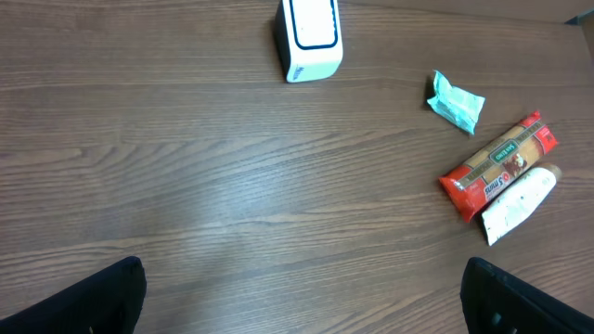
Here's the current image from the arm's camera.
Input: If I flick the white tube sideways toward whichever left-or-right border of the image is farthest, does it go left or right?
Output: left
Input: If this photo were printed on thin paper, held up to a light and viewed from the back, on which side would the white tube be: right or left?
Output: left
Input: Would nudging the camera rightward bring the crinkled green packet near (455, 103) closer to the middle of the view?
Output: yes
